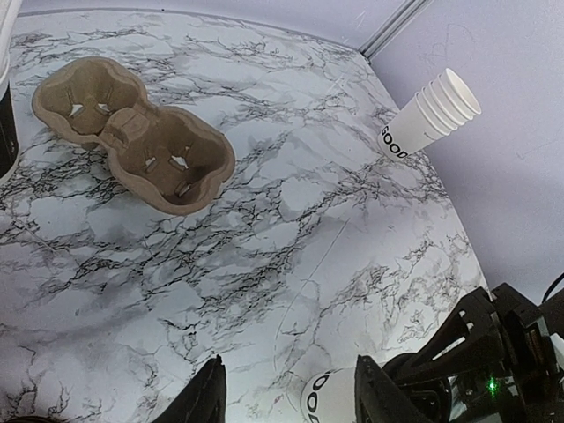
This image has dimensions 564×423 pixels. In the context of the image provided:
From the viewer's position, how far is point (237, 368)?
0.237 metres

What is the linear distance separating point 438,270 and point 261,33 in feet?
1.721

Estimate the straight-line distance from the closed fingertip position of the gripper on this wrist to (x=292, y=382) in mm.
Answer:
193

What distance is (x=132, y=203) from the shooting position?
25.0 centimetres

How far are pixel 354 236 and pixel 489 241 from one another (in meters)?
0.431

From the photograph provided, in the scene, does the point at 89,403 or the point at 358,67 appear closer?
the point at 89,403

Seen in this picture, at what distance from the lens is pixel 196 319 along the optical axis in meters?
0.238

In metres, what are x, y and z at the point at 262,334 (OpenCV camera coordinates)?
(-0.024, 0.109, 0.262)

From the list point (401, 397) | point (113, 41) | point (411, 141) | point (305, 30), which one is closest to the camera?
point (401, 397)

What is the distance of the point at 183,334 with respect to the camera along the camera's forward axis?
0.747ft

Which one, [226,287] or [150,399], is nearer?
[150,399]

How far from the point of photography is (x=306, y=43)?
54.3 centimetres

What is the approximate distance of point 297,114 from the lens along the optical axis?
0.421 m

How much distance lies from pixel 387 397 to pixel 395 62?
31.71 inches

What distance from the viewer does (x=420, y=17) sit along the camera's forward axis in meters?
0.583

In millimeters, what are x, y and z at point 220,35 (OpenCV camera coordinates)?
(-110, -299, 419)

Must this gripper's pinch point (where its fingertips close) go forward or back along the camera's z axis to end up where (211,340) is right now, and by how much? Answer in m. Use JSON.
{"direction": "forward", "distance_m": 0.144}

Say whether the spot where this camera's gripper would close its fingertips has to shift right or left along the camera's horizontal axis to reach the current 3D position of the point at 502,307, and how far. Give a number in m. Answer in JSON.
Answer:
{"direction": "right", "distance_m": 0.137}

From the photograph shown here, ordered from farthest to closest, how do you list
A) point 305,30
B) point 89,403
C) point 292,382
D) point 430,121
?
point 305,30 > point 430,121 > point 292,382 > point 89,403

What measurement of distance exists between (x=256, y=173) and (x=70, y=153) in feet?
0.670

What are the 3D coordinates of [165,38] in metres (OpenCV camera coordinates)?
(-0.179, -0.262, 0.356)

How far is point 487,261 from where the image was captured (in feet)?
1.920

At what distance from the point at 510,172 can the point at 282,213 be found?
1.726ft

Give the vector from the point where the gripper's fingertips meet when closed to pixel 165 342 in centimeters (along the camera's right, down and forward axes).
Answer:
(-10.2, 5.0, 12.4)

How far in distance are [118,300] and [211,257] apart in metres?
0.095

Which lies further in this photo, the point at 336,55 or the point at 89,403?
the point at 336,55

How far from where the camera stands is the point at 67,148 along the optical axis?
232 millimetres
